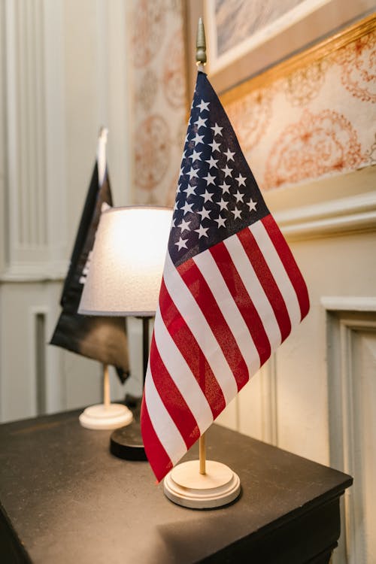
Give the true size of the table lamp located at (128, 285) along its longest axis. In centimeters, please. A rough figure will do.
roughly 27 cm
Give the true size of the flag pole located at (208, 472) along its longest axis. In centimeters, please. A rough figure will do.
roughly 46 cm
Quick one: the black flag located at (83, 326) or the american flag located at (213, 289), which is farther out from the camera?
the black flag
